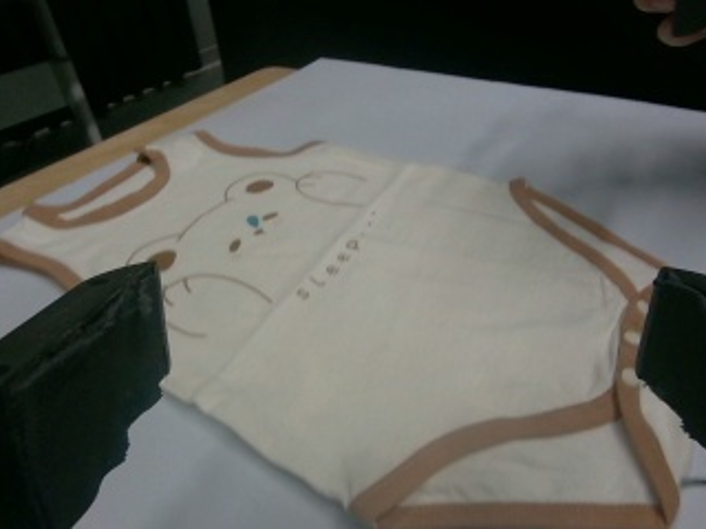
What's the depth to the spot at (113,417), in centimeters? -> 7.2cm
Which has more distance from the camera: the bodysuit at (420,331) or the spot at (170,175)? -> The spot at (170,175)
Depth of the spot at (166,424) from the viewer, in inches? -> 8.9in
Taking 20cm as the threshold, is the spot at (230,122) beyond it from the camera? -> Yes
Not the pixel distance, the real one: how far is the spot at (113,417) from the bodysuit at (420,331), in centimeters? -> 20.6cm
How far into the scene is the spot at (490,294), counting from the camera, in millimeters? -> 285mm
